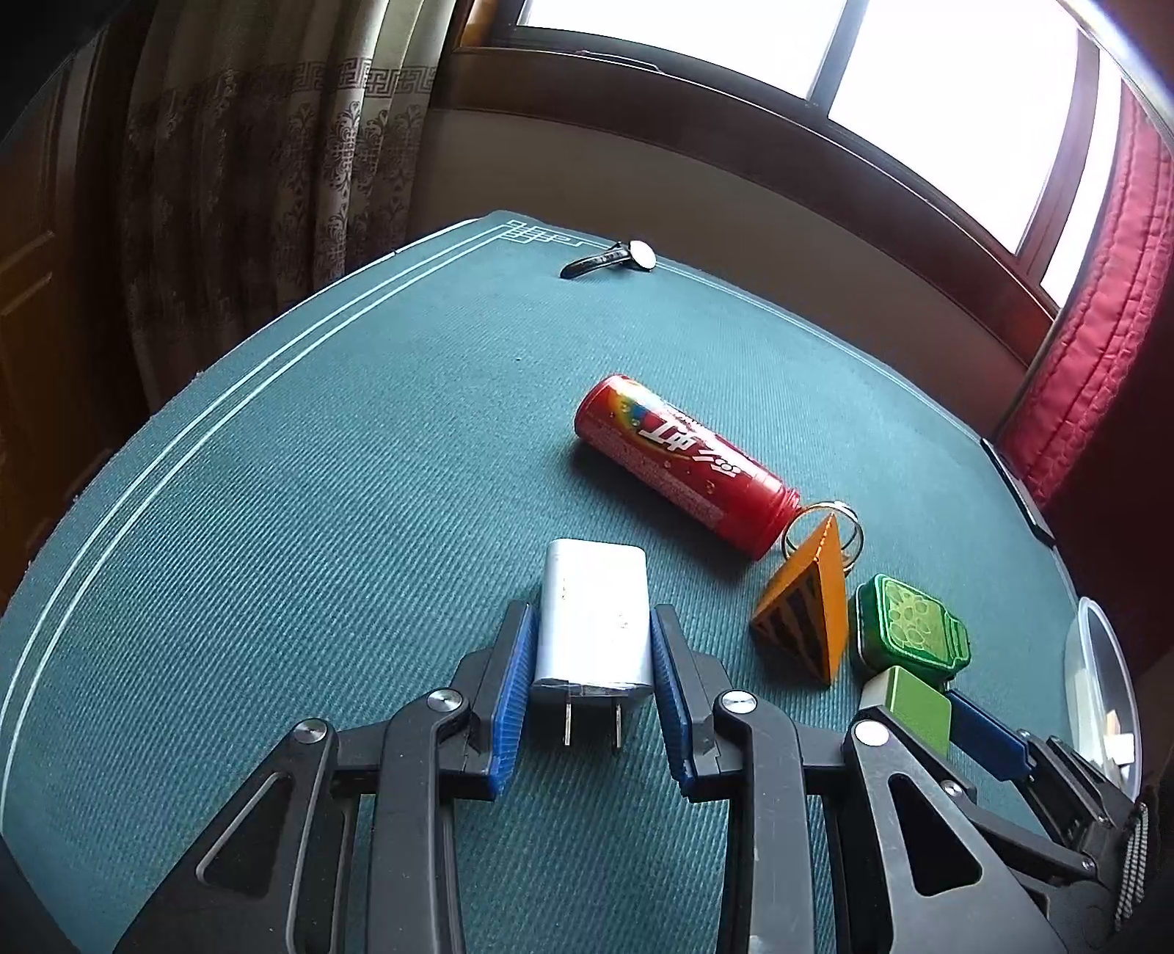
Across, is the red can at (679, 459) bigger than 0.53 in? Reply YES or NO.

YES

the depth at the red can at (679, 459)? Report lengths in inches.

About 6.3 in

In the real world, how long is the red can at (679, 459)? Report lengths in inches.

About 3.5 in

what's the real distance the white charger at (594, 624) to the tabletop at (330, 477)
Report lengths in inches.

About 4.3 in

